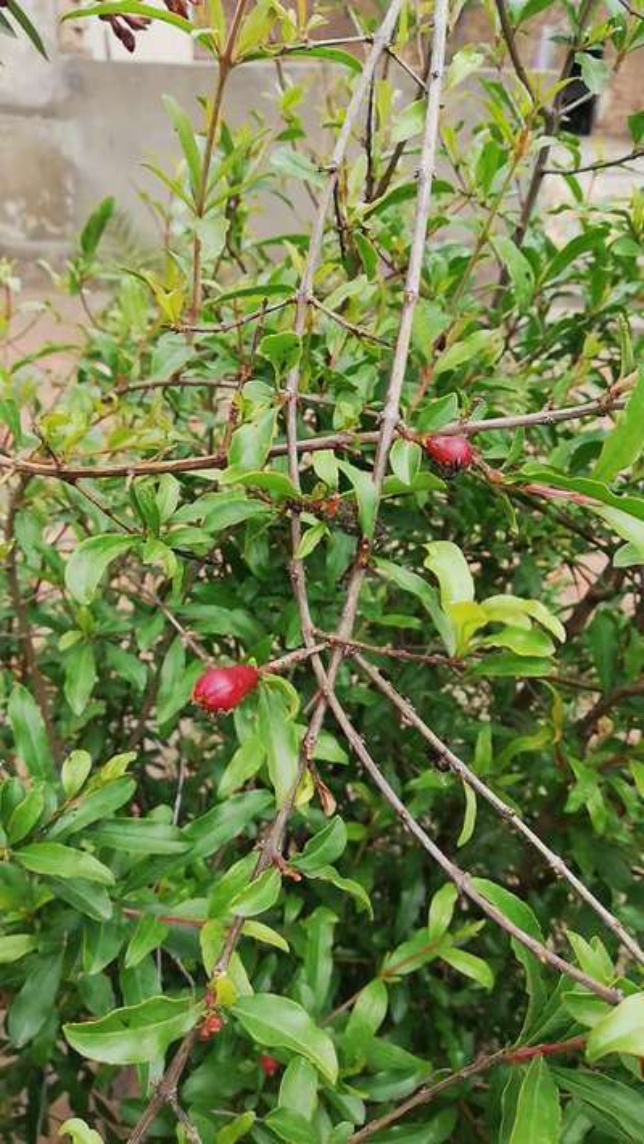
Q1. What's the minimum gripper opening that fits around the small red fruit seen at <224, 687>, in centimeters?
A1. 1.8 cm

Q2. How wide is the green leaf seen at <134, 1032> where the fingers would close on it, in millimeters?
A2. 23 mm

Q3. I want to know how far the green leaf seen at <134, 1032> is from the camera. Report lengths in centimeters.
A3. 58.4 cm

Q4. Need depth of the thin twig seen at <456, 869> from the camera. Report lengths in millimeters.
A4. 584 mm

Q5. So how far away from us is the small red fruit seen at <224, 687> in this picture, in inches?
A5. 24.7 in

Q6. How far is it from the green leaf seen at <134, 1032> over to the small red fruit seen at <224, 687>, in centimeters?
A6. 14.2 cm

